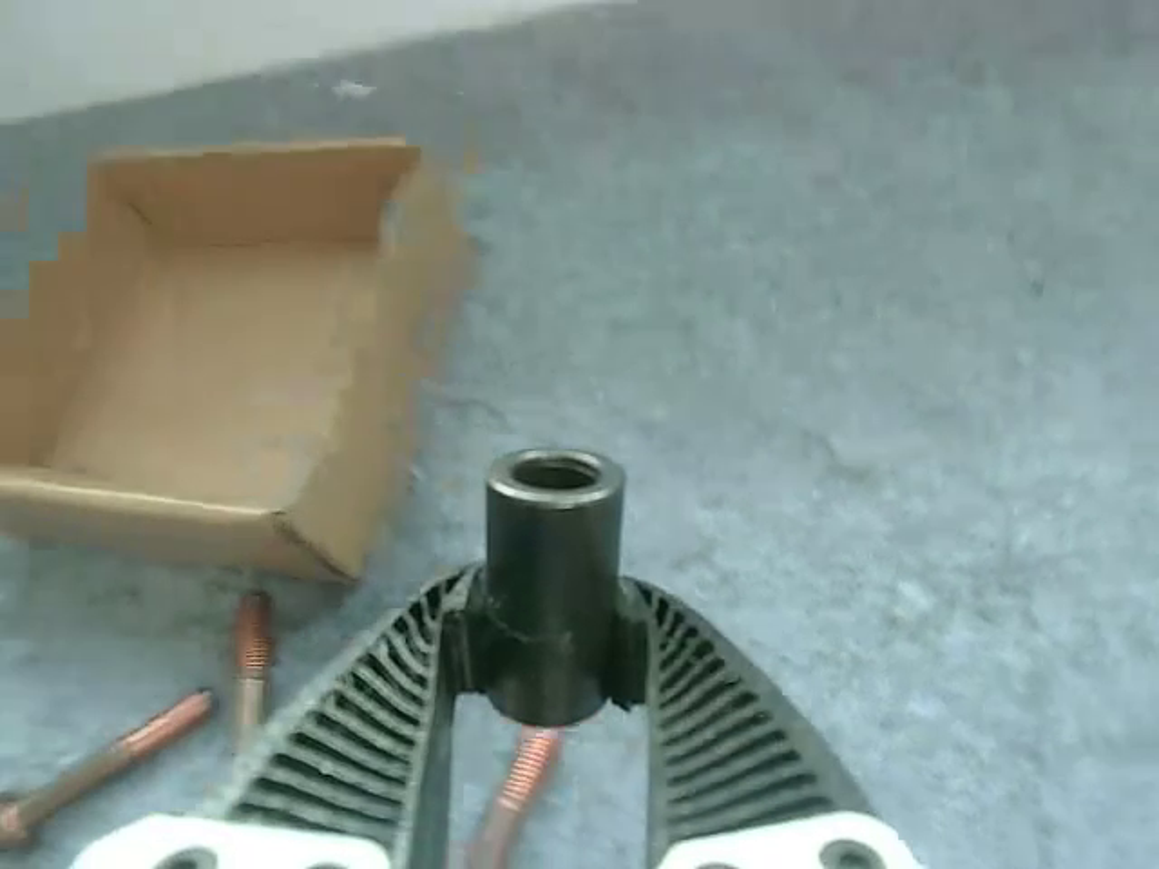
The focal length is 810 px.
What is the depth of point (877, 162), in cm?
30.9
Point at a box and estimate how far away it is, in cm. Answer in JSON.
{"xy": [223, 348], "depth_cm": 33.3}
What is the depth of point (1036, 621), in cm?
21.8
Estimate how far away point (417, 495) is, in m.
0.280
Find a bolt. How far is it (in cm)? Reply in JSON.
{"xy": [22, 813], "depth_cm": 24.0}
